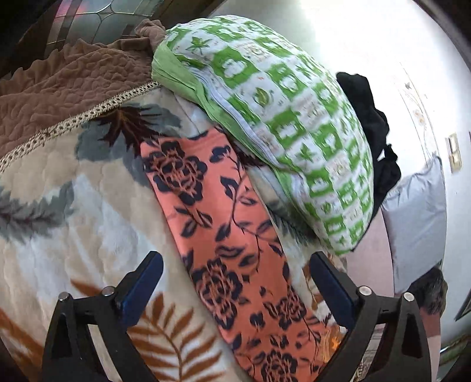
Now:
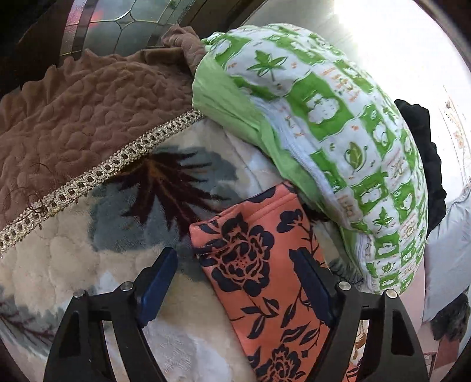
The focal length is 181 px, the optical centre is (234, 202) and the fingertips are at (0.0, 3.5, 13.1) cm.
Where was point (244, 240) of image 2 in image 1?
[179, 159]
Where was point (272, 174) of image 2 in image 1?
[207, 123]
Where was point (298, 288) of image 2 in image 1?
[230, 209]
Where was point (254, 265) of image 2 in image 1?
[188, 180]
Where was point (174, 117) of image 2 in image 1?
[138, 86]
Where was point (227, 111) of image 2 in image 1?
[173, 79]
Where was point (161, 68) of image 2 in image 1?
[133, 53]
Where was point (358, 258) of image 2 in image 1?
[297, 199]
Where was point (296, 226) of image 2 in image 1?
[225, 158]
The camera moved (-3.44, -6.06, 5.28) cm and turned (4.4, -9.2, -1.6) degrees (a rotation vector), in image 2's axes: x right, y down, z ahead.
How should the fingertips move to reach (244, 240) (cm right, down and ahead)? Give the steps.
In image 1: (179, 159)
Lens distortion: small
Without the rotation = (179, 159) rotated by (-4.4, 9.2, 1.6) degrees = (211, 174)
Parallax in y = 174 − 240 = -66 px
Pixels from centre = 174 − 202 = -28 px
Depth = (focal length × move down − pixels from centre × move ahead) / parallax = (181 × (-6.06) − (-28) × 5.28) / (-66) = (-1096.86 − (-147.84)) / (-66) = -949.02 / (-66) = 14.4 cm
Right of the camera = (x − centre x) × depth / focal length = (244 − 234) × 14.4 / 181 = 0.8 cm
Down from the camera = (y − centre y) × depth / focal length = (240 − 202) × 14.4 / 181 = 3.0 cm
From the fingertips = (right, down, depth) − fingertips = (0.8, 3.0, 14.4) − (0.0, 3.5, 13.1) = (0.8, -0.5, 1.3) cm
If I closed now, would that point be between the fingertips? maybe
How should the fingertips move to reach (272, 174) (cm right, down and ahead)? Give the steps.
In image 1: (207, 123)
Lens distortion: too large to triangulate
Depth ≈ 18.6 cm
Right of the camera = (x − centre x) × depth / focal length = (272 − 234) × 18.6 / 181 = 3.9 cm
Down from the camera = (y − centre y) × depth / focal length = (174 − 202) × 18.6 / 181 = -2.9 cm
From the fingertips = (right, down, depth) − fingertips = (3.9, -2.9, 18.6) − (0.0, 3.5, 13.1) = (3.9, -6.4, 5.5) cm
If I closed now, would that point be between the fingertips? no
